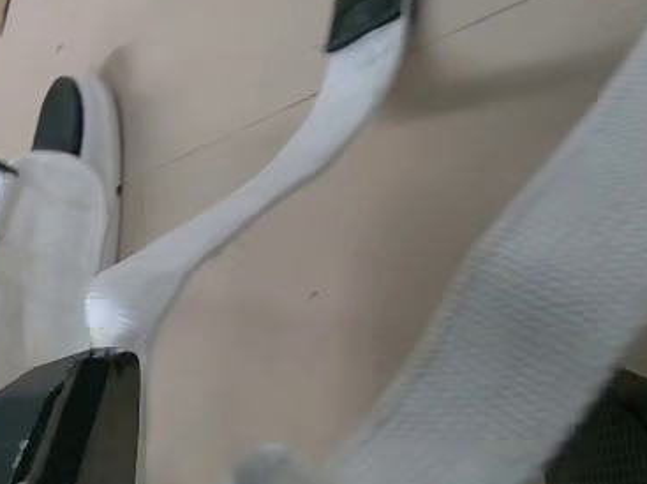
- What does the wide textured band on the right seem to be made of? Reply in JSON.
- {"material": "woven fabric"}
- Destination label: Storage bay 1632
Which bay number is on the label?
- Bay 1632
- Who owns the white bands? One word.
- Unknown
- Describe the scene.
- A close view shows white strap-like bands over a pale beige surface with thin dark seam lines. One band is narrow and curved, while a wider textured one fills the right side. Rounded white and black parts sit at the left, and dark parts show at the lower corners.
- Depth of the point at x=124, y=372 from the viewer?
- 0.085 m
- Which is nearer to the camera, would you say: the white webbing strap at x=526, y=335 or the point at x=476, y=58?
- The white webbing strap at x=526, y=335
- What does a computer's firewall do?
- It filters network traffic to block unwanted connections.
